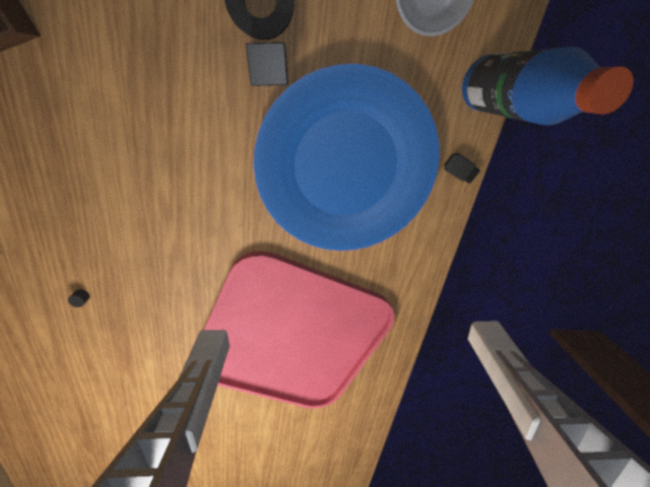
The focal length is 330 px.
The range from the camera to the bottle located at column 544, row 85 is 25.8cm.
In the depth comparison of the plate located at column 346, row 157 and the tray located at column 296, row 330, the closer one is the plate.
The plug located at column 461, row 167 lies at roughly 40.8cm from the camera.
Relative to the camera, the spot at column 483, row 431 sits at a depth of 204.3cm.
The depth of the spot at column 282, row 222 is 41.8cm.
